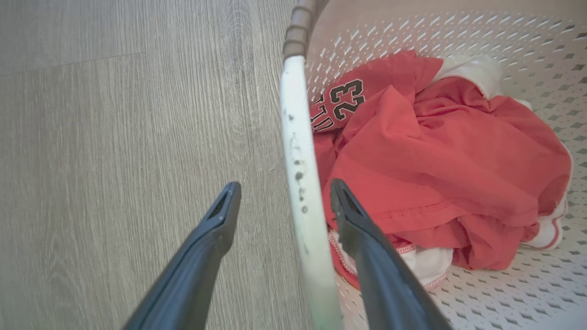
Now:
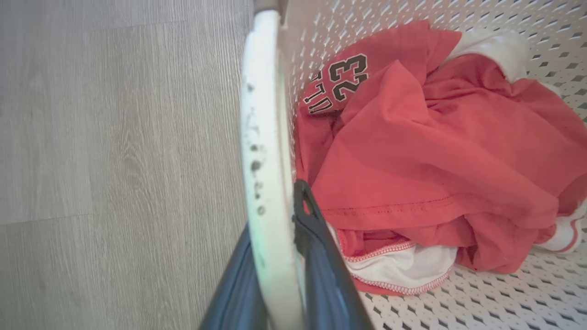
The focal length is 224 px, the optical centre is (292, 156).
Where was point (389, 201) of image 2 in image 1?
moved
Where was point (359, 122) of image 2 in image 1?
moved
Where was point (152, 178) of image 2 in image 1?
[94, 312]
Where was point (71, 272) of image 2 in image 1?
out of view
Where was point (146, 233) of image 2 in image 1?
out of view
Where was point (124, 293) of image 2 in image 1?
out of view
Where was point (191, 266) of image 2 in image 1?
out of view
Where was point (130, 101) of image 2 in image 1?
[56, 186]
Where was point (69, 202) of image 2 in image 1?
out of view
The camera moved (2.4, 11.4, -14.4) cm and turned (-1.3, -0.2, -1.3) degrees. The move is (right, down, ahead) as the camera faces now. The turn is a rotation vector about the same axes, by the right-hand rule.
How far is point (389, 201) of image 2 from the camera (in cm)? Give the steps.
Match in image 1: it moved, so can't triangulate
Estimated depth ≈ 14.3 cm
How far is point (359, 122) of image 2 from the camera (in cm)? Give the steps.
Match in image 1: it moved, so can't triangulate
Estimated depth ≈ 13.2 cm
